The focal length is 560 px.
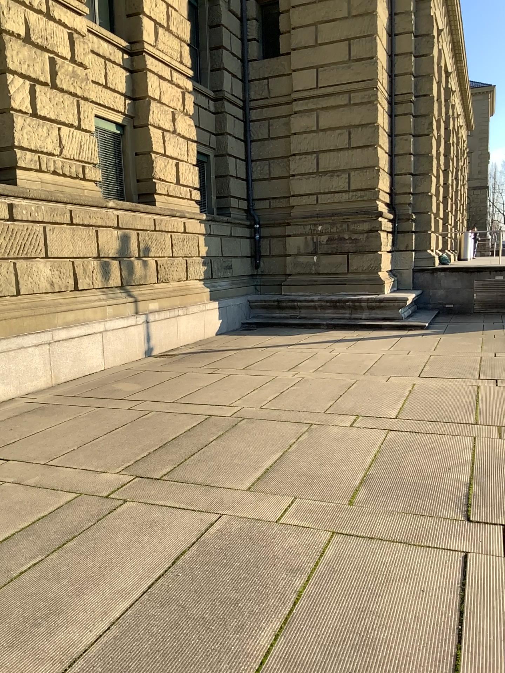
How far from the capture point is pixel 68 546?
3.25 metres

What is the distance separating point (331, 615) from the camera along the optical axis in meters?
2.55

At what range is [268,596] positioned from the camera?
8.82 ft

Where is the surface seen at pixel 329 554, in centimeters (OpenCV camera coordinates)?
(42, 124, 306)

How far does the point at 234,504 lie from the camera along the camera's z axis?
375 cm

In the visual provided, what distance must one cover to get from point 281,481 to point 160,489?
0.88 metres

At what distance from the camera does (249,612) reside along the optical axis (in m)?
2.58

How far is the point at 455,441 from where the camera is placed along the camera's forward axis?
15.3ft

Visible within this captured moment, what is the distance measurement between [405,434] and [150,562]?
107 inches

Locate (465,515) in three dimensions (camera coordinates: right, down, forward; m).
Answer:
(1.32, 1.14, 3.42)

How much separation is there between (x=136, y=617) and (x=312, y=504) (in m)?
1.47

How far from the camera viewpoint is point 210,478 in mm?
4199

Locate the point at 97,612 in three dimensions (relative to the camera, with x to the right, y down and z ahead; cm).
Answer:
(-73, 134, 263)

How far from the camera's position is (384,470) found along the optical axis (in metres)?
4.19

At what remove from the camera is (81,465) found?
4.45m
